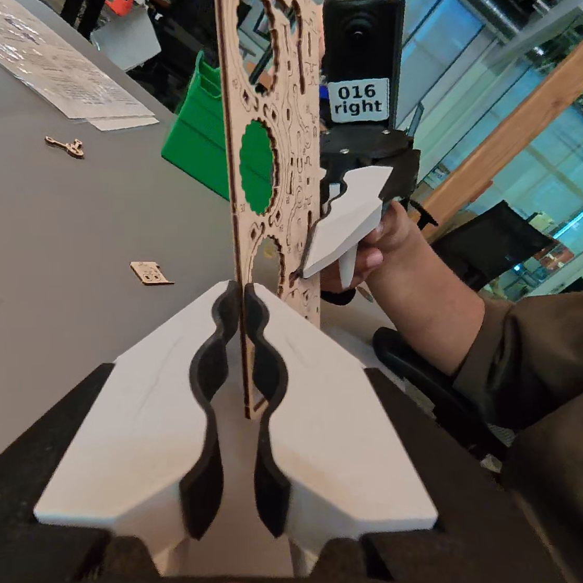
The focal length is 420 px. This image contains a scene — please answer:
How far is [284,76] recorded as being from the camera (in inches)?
6.75

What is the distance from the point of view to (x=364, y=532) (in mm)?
62

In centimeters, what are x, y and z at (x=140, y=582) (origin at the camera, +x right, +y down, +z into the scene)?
(-1.9, 3.7, 4.8)

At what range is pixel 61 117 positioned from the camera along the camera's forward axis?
0.401m

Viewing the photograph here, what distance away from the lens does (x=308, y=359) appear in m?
0.097

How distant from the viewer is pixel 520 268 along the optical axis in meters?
5.038

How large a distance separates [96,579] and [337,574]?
34mm

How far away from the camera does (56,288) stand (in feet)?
0.755

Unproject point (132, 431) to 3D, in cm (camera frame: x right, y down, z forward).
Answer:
(-3.0, 2.6, 7.3)

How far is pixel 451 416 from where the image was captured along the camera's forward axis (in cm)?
51.5

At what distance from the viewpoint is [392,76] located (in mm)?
286

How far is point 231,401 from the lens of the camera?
26.4 centimetres

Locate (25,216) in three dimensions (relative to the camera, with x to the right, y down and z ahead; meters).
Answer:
(-0.176, -0.048, 0.258)
